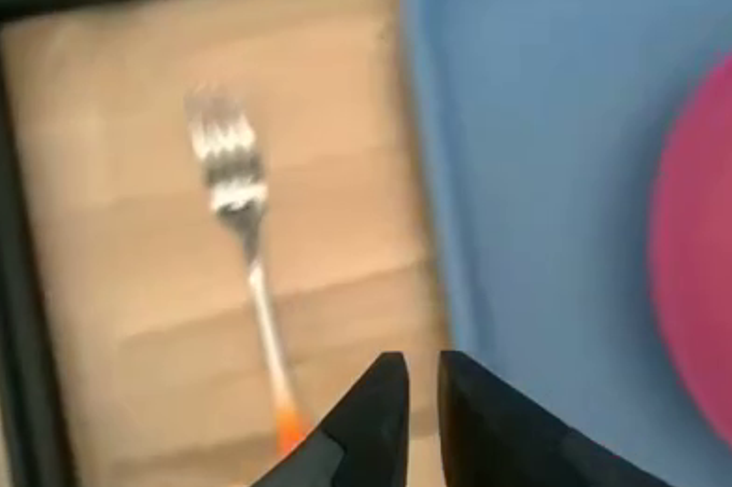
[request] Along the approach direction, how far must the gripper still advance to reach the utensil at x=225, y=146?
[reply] The utensil at x=225, y=146 is 17.9 centimeters ahead.
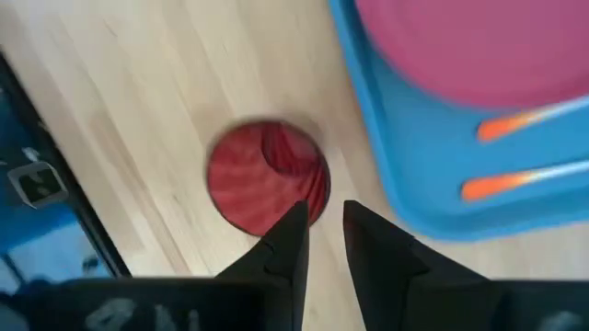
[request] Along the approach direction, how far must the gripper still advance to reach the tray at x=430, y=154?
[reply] The tray at x=430, y=154 is 16.7 centimeters ahead.
